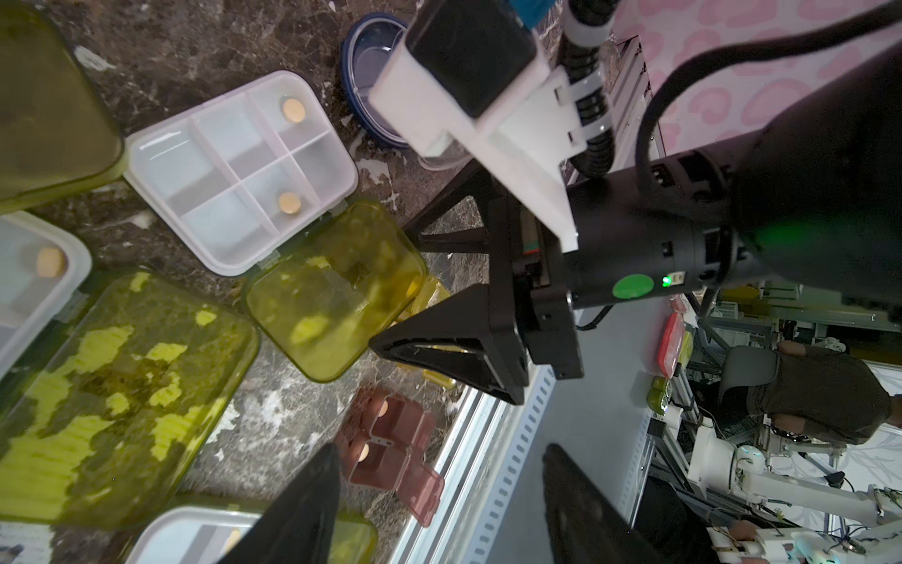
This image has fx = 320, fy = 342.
1. Left or right of the claw is the white tray at 214,163?
A) left B) right
A
2. What is the depth gap between the gripper fingertips and the white tray at 214,163, along the approach direction only?
A) 0.092 m B) 0.052 m
A
